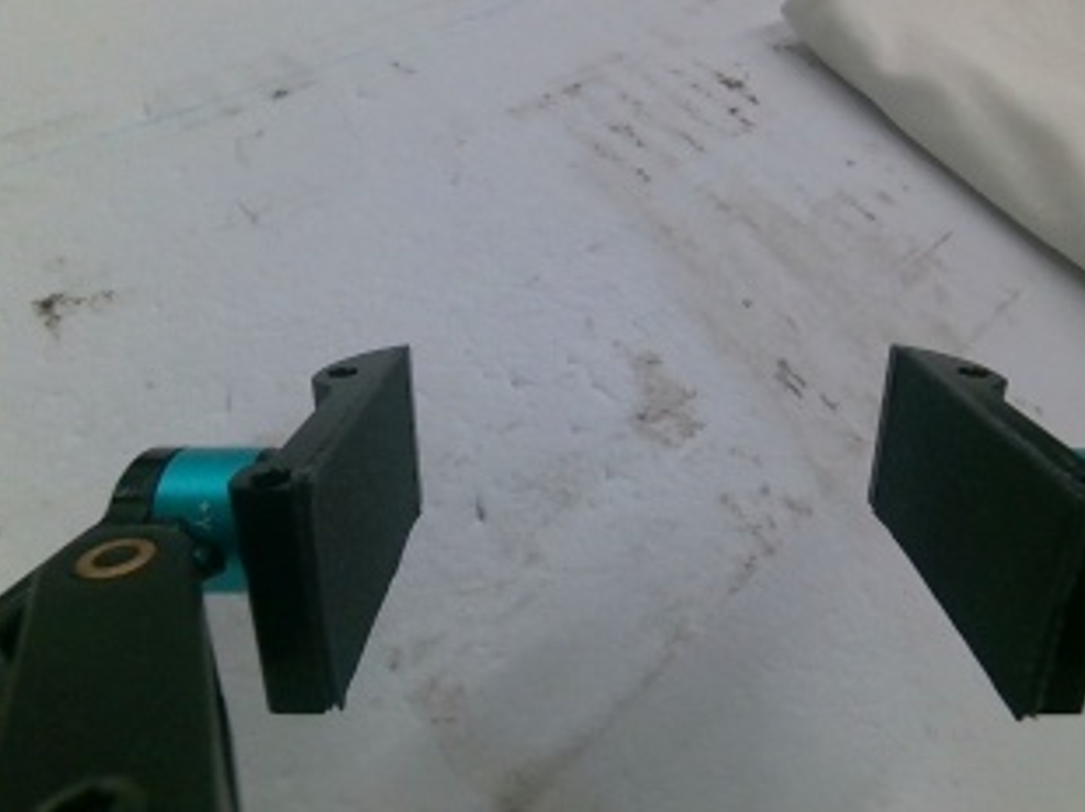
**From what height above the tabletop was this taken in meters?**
about 0.124 metres

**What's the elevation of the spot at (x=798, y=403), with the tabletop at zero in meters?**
about 0.000 metres

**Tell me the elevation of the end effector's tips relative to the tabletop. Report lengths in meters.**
about 0.029 metres

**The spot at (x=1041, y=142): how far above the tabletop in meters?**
about 0.017 metres

